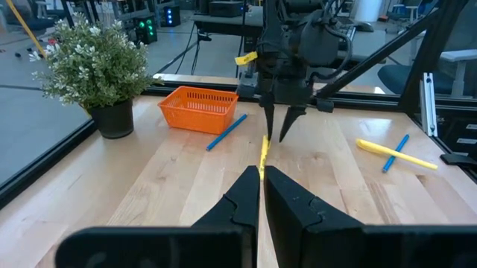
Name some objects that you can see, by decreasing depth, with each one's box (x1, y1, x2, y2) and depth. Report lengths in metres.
office chair: [378, 0, 477, 97], 1.462 m
orange plastic basket: [158, 86, 238, 135], 0.598 m
potted plant: [34, 14, 154, 138], 0.377 m

